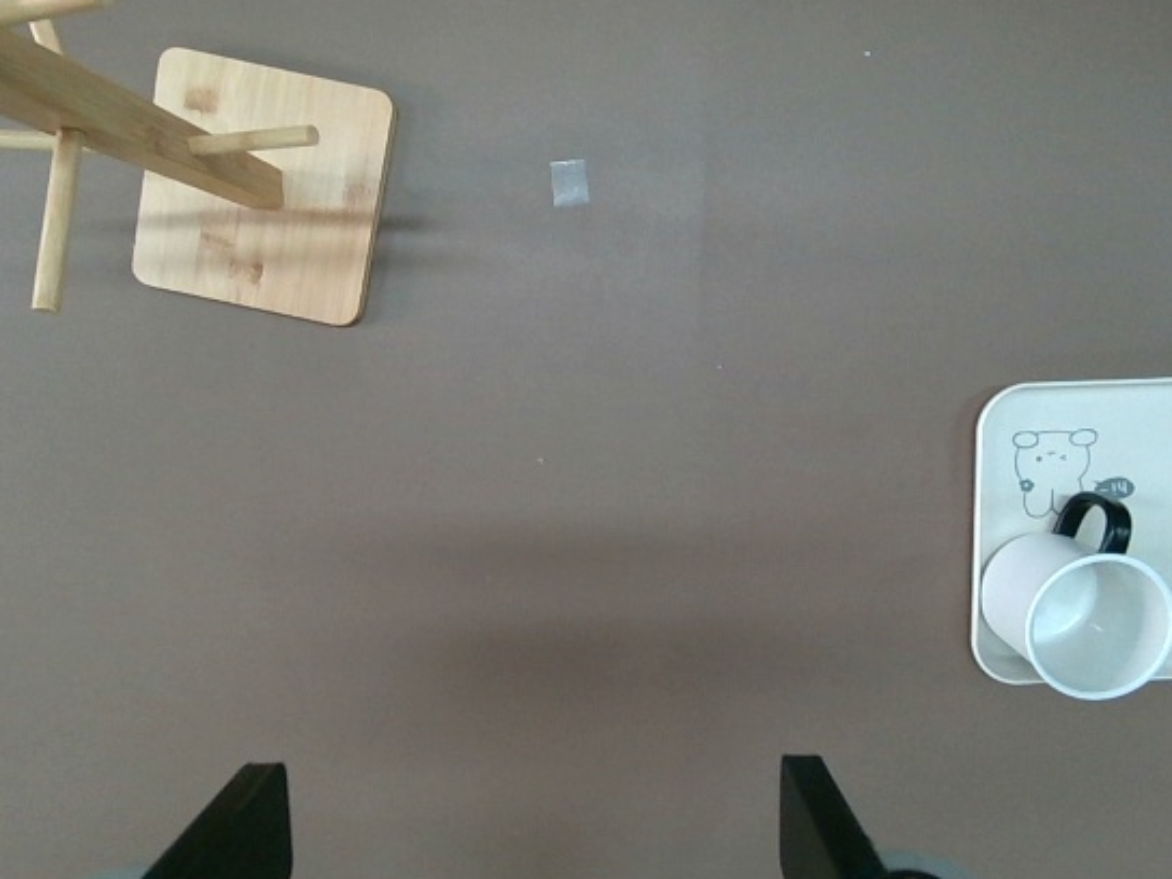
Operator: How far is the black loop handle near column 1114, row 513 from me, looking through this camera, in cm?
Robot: I'd say 52.9 cm.
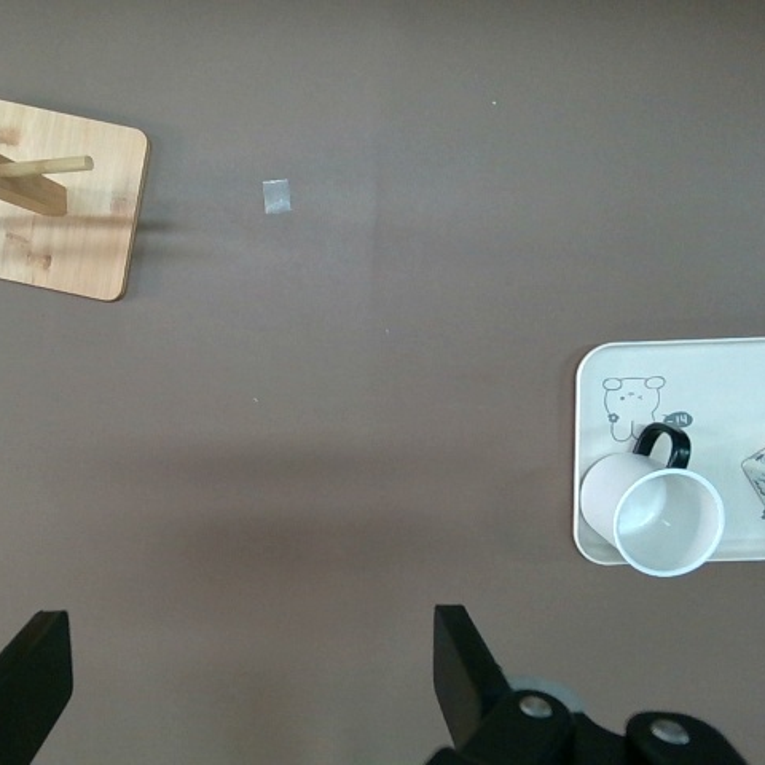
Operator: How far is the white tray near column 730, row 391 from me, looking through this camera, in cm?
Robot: I'd say 59.2 cm.
